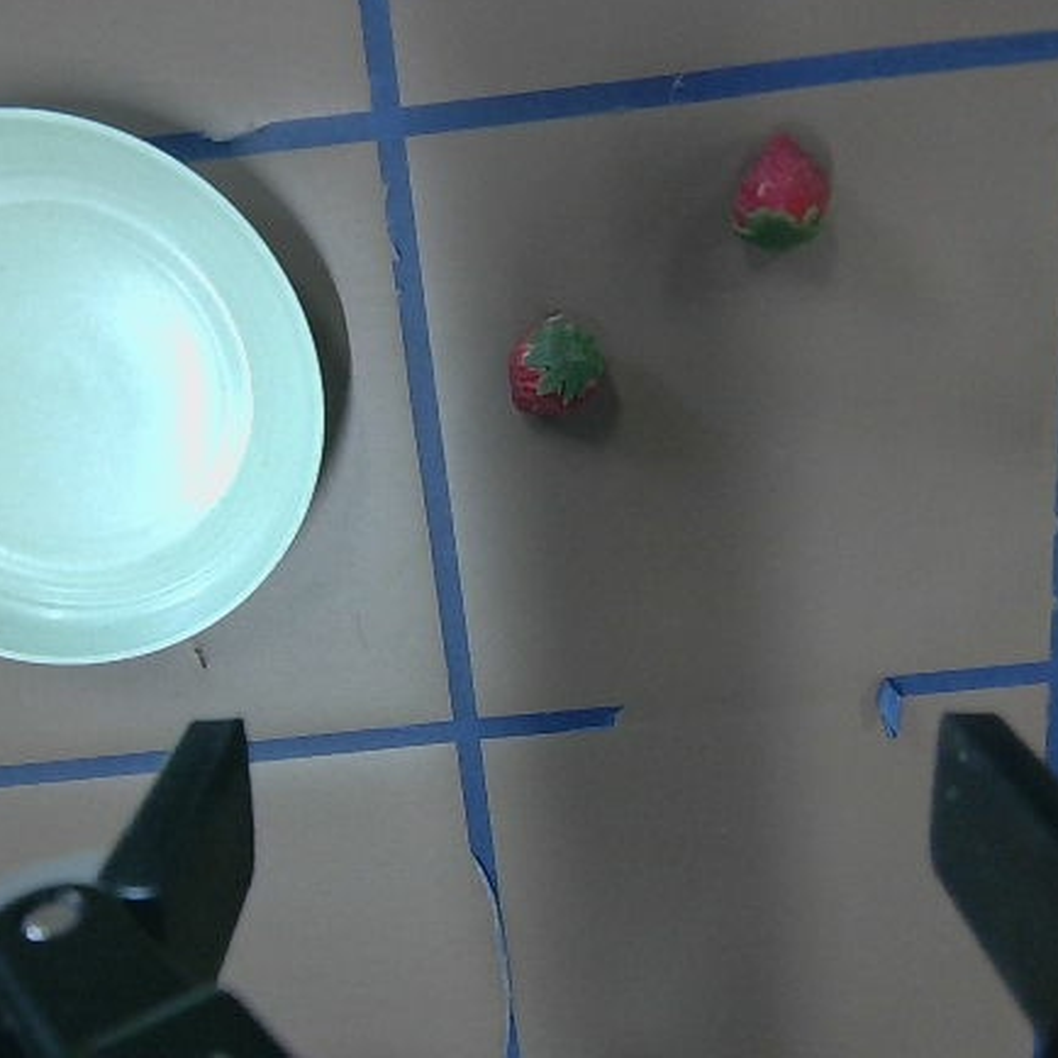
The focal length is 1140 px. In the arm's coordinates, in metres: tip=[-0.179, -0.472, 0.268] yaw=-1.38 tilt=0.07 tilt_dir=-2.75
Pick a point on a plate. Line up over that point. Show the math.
Plate: at (40, 405)
Going straight down, the gripper lands at: (546, 394)
Gap right in the image ≈ -0.183 m
Gap up in the image ≈ -0.006 m
Image right, in the arm's axes = (cos(yaw), sin(yaw)) = (cos(-1.38), sin(-1.38)) = (0.190, -0.982)
Image up, in the arm's axes = (-sin(yaw), cos(yaw)) = (0.982, 0.190)
Move = gap right · image right + gap up · image up = -0.183 · (0.190, -0.982) + (-0.006) · (0.982, 0.190) = (-0.041, 0.179) m
New position = tip + move = (-0.179, -0.472) + (-0.041, 0.179) = (-0.220, -0.293) m
Length of the move = √((-0.041)² + 0.179²) = 0.184 m
Lined up before moving (within 0.02 m)? 0.184 ≥ 0.02, so no
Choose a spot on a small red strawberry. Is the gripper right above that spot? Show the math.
Small red strawberry: at (783, 198)
Going straight down, the gripper lands at: (546, 394)
Gap right in the image ≈ 0.078 m
Gap up in the image ≈ 0.062 m
Image right, in the arm's axes = (cos(yaw), sin(yaw)) = (cos(-1.38), sin(-1.38)) = (0.190, -0.982)
Image up, in the arm's axes = (-sin(yaw), cos(yaw)) = (0.982, 0.190)
Move = gap right · image right + gap up · image up = 0.078 · (0.190, -0.982) + 0.062 · (0.982, 0.190) = (0.076, -0.065) m
New position = tip + move = (-0.179, -0.472) + (0.076, -0.065) = (-0.103, -0.537) m
Length of the move = √(0.076² + (-0.065)²) = 0.100 m
Lined up (within 0.02 m)? 0.100 ≥ 0.02, so no
